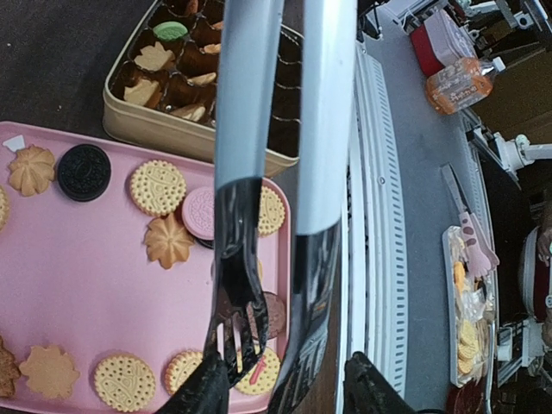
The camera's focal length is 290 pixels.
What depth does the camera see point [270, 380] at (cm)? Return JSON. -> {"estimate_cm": 23.4}
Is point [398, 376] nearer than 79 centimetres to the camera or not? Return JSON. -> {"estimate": true}
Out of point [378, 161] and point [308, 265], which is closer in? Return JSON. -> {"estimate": "point [308, 265]"}
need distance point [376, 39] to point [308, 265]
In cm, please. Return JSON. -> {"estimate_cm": 64.2}
